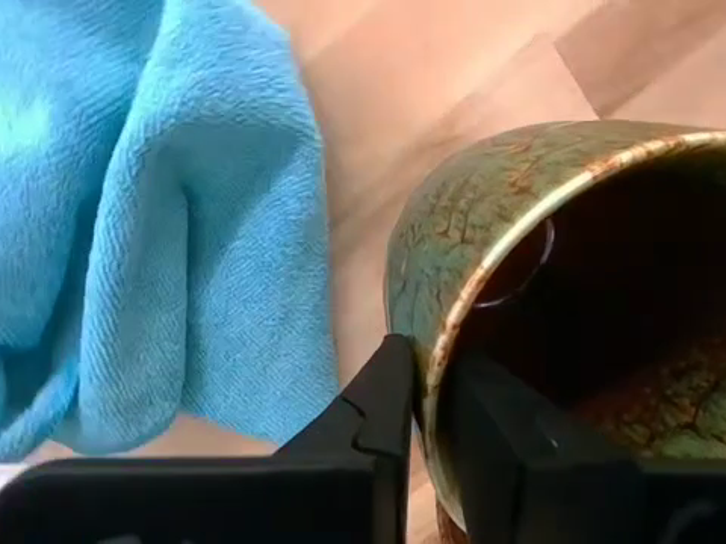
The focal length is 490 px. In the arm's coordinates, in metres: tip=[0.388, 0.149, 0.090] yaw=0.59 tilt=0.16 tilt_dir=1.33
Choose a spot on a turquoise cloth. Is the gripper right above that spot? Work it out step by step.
Turquoise cloth: pixel (83, 212)
Going straight down, the gripper lands at: (387, 264)
Offset right in the image: about -0.104 m
Offset up in the image: about 0.028 m
Image right, in the arm's axes = (cos(yaw), sin(yaw)) = (cos(0.59), sin(0.59)) = (0.831, 0.556)
Image up, in the arm's axes = (-sin(yaw), cos(yaw)) = (-0.556, 0.831)
Move = offset right * image right + offset up * image up = -0.104 * (0.831, 0.556) + 0.028 * (-0.556, 0.831) = (-0.102, -0.035) m
Target = tip + move = (0.388, 0.149) + (-0.102, -0.035) = (0.286, 0.114) m
Length of the move = sqrt((-0.102)^2 + (-0.035)^2) = 0.108 m
Lined up (within 0.02 m)? 0.108 >= 0.02, so no
